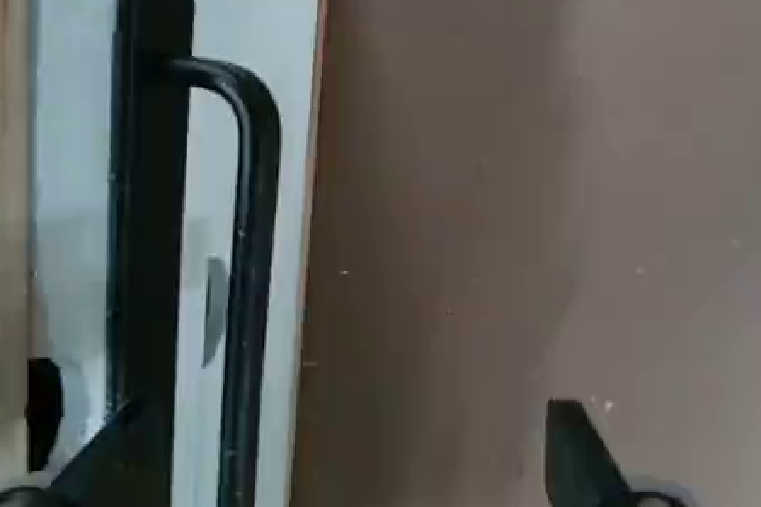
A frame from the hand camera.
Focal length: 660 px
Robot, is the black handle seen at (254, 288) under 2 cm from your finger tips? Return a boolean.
false
